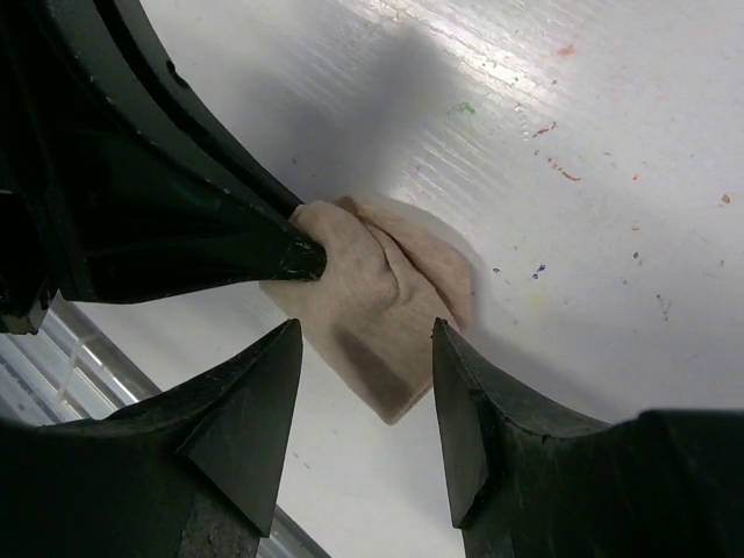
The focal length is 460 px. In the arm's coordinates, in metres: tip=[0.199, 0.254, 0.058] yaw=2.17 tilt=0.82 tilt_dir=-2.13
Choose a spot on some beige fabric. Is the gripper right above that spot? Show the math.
Beige fabric: pixel (393, 278)
Spot straight below the gripper: (387, 320)
Offset right in the image ≈ 0.001 m
Offset up in the image ≈ 0.016 m
Image right, in the arm's axes = (cos(yaw), sin(yaw)) = (cos(2.17), sin(2.17)) = (-0.564, 0.826)
Image up, in the arm's axes = (-sin(yaw), cos(yaw)) = (-0.826, -0.564)
Move = offset right × image right + offset up × image up = 0.001 × (-0.564, 0.826) + 0.016 × (-0.826, -0.564) = (-0.014, -0.008) m
Goal = tip + move = (0.199, 0.254) + (-0.014, -0.008) = (0.185, 0.246) m
Distance to move = √((-0.014)² + (-0.008)²) = 0.016 m
Lined up (within 0.02 m)? 0.016 < 0.02, so yes
